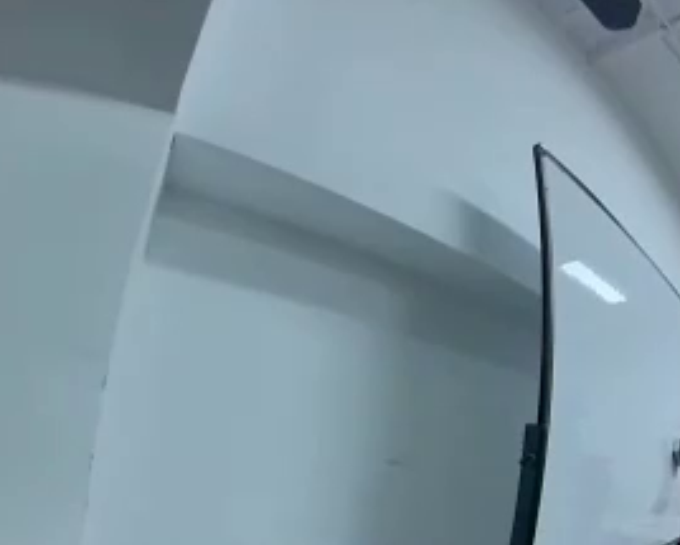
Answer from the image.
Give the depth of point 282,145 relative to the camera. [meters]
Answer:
0.621
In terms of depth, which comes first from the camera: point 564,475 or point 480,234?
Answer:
point 564,475
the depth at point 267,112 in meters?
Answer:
0.626
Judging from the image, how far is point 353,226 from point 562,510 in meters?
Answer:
0.651
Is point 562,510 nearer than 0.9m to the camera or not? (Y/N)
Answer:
Y
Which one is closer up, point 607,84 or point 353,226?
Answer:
point 353,226
